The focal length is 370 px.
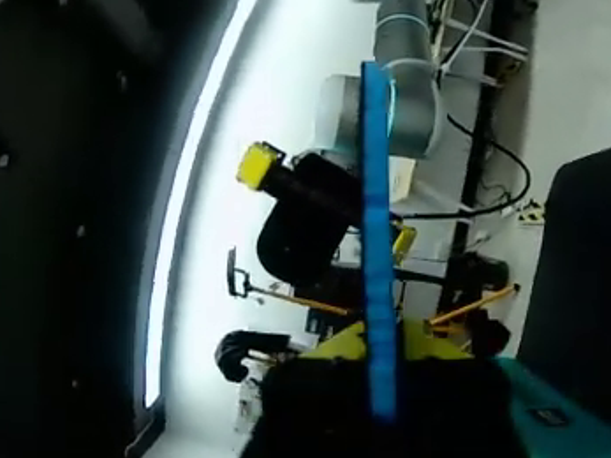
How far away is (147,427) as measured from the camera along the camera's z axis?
125.60 inches

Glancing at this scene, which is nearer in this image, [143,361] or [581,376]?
[581,376]

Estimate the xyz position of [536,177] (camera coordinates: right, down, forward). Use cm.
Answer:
(142.7, -30.5, 197.6)

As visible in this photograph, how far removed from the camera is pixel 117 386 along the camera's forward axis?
309.2 cm

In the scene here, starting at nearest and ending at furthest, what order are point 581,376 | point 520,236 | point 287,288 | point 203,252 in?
point 581,376 → point 520,236 → point 287,288 → point 203,252

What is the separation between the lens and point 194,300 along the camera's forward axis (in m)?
3.29

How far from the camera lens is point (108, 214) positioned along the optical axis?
10.032 ft

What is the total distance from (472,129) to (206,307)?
2.93 meters

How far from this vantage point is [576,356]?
1.406 ft

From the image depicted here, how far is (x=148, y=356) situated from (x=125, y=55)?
2.56 m

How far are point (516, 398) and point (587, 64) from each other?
6.537 feet

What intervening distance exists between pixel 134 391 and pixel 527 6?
5017mm

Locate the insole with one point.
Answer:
[379, 302]

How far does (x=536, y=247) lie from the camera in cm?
186.6

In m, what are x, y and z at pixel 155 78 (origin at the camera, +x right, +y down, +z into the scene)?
(-1.436, -1.307, 3.021)

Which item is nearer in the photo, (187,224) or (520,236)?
(520,236)

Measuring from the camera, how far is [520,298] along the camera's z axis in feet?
6.34

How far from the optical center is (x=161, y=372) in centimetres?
338.8
